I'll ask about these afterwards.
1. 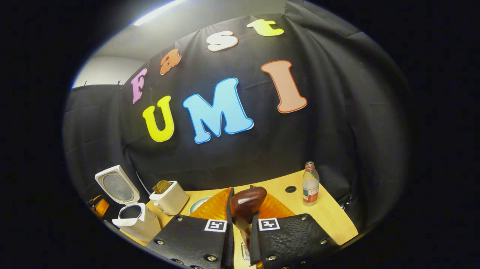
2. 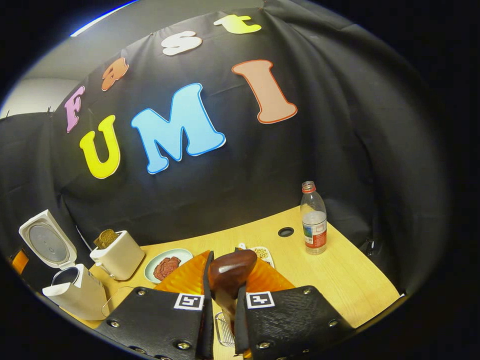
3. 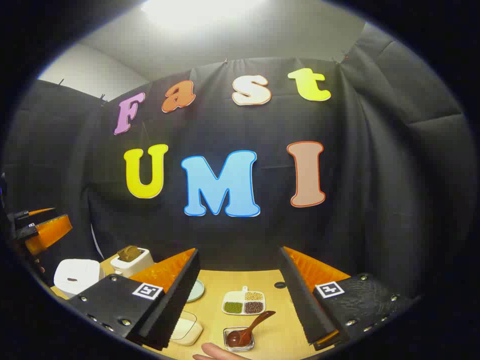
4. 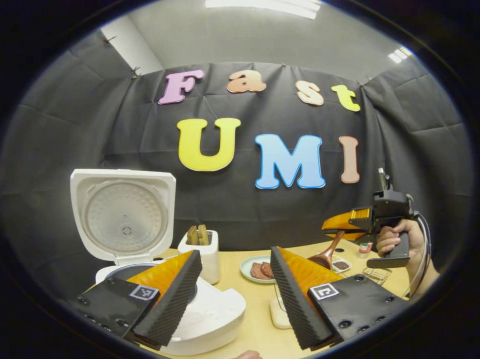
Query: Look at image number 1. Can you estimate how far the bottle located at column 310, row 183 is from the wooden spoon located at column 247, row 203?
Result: approx. 34.9 cm
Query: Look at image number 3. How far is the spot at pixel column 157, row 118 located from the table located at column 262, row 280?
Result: approx. 108.8 cm
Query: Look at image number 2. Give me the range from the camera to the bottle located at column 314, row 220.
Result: approx. 32.7 cm
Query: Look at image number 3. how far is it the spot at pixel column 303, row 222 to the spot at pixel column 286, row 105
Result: approx. 61.6 cm
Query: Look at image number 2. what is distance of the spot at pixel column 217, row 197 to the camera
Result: approx. 61.0 cm
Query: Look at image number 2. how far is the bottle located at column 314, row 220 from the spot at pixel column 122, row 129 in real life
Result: approx. 80.7 cm
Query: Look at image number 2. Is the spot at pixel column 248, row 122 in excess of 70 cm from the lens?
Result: no
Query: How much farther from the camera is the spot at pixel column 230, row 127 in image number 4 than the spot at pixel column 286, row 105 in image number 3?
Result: 13.2 cm
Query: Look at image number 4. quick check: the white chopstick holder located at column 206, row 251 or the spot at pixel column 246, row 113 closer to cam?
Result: the white chopstick holder located at column 206, row 251
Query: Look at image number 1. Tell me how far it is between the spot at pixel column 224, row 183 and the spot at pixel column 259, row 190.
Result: approx. 67.6 cm
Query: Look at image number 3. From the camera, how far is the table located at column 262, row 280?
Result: approx. 59.8 cm
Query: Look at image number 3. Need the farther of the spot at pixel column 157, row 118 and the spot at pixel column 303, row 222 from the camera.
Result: the spot at pixel column 157, row 118
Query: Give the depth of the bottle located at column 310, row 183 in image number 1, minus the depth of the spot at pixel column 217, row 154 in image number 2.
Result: -24.1 cm
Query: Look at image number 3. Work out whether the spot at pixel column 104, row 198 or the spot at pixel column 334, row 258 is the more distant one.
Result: the spot at pixel column 104, row 198
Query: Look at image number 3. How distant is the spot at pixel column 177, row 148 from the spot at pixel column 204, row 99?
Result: approx. 32.8 cm
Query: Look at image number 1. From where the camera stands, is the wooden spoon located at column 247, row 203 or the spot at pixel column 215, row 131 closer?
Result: the wooden spoon located at column 247, row 203
